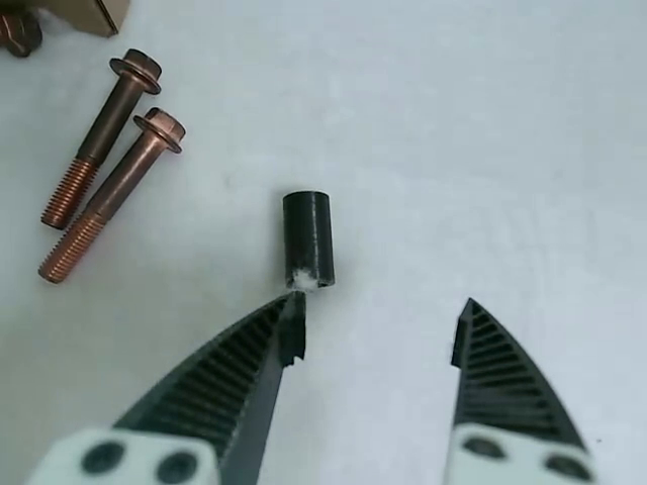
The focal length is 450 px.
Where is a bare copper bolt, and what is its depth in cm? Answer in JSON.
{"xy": [163, 133], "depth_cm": 16.6}
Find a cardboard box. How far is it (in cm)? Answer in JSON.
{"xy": [99, 17], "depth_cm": 17.8}
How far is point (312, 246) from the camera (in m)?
0.162
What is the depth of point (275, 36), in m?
0.197
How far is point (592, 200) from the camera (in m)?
0.190
